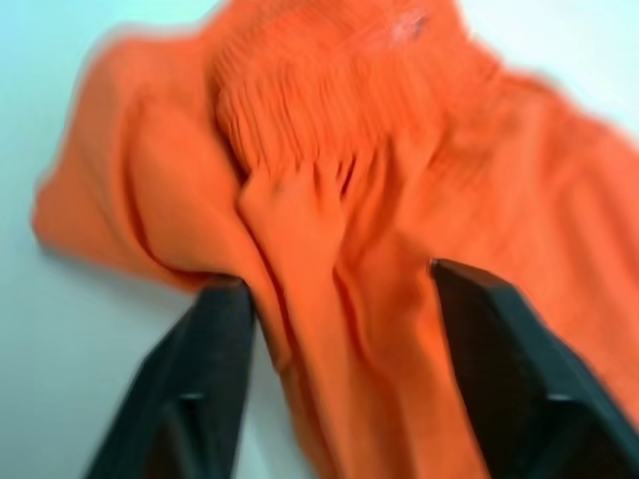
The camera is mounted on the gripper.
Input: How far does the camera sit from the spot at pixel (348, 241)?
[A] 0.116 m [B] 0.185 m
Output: A
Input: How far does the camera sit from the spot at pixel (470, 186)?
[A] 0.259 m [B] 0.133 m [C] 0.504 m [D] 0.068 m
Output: B
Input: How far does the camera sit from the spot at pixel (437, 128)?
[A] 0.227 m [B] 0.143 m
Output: B
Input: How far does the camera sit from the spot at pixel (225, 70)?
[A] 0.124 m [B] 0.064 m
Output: A
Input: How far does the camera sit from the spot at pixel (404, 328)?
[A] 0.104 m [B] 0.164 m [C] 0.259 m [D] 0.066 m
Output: A
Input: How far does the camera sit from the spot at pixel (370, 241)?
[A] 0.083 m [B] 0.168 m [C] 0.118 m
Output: C
